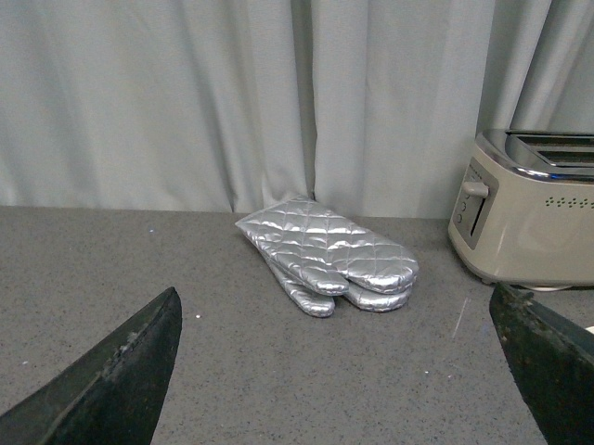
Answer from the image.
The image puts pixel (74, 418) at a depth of 5.9 centimetres.
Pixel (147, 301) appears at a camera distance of 49.0 centimetres.
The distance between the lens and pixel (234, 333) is 45.0 centimetres.
